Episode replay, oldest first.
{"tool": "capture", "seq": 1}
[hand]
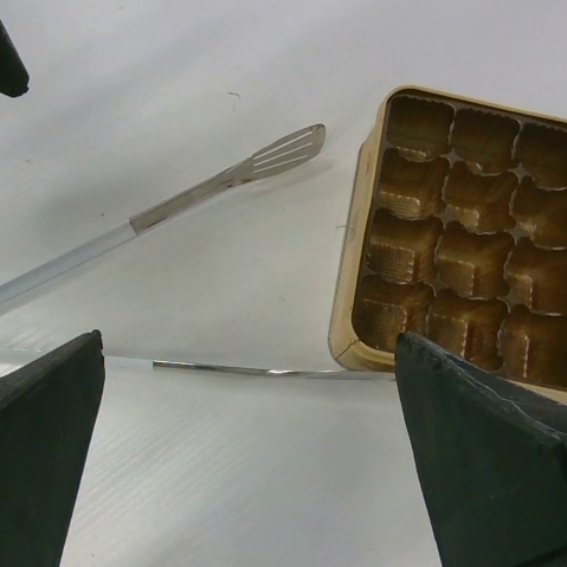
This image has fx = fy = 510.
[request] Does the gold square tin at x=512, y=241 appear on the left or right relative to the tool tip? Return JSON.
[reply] {"value": "right"}
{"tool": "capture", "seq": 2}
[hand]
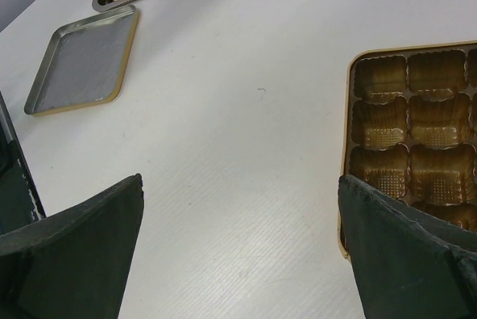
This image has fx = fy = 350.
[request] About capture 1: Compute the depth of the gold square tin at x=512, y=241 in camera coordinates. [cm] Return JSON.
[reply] {"value_cm": 30.4}
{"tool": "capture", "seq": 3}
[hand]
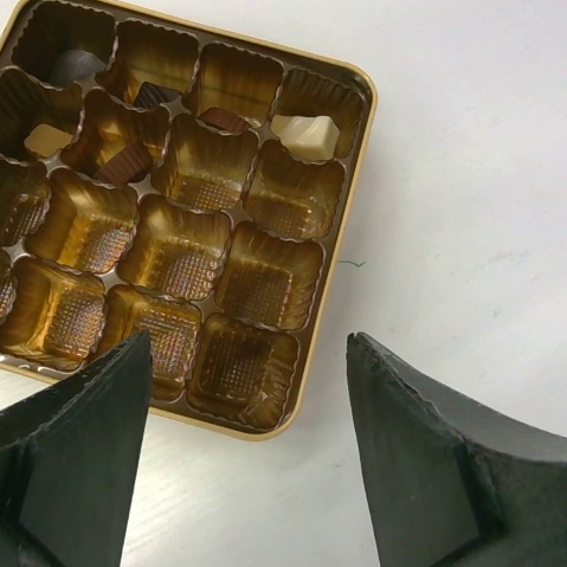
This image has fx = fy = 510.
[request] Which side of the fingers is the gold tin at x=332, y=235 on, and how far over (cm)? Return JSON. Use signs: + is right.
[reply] {"right_cm": 3.7}
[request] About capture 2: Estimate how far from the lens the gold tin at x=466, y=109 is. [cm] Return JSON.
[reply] {"value_cm": 26.1}
